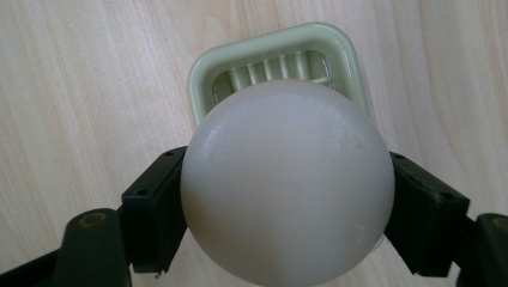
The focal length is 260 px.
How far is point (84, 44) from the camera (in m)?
0.163
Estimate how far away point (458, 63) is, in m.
0.151
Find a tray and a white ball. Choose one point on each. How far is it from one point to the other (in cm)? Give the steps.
Tray: at (206, 74), depth ≈ 12.8 cm
White ball: at (288, 182), depth ≈ 7.0 cm
Difference across the image ≈ 5.5 cm
Depth difference = 12.8 − 7.0 = 5.8 cm
Distance = √(difference across the image² + depth difference²) = √(5.5² + 5.8²) = 8.0 cm
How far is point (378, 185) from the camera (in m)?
0.071
